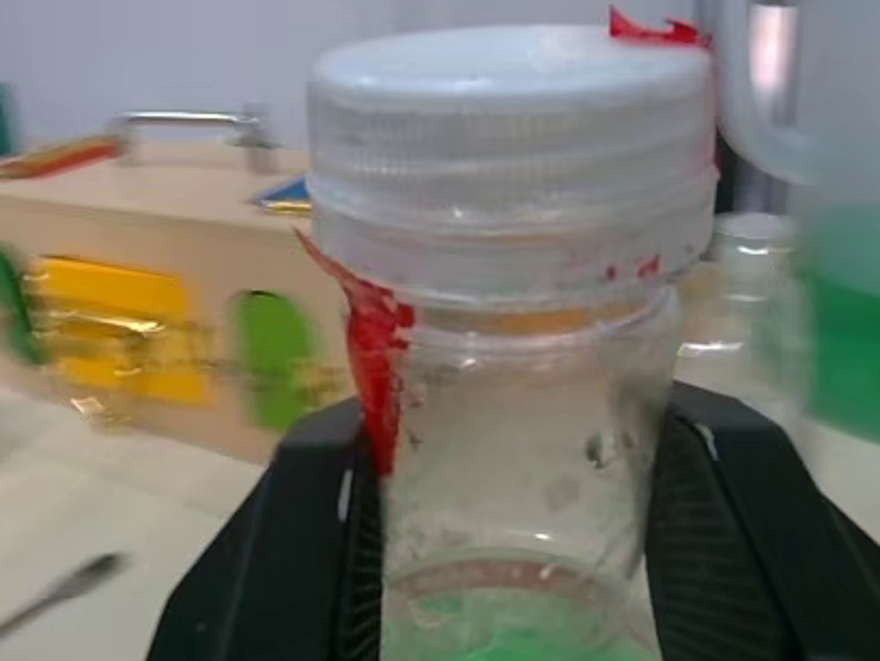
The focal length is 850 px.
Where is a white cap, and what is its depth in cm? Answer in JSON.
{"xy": [502, 164], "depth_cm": 6.3}
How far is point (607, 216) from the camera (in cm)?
6.6
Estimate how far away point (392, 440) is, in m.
0.080
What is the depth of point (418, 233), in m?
0.067
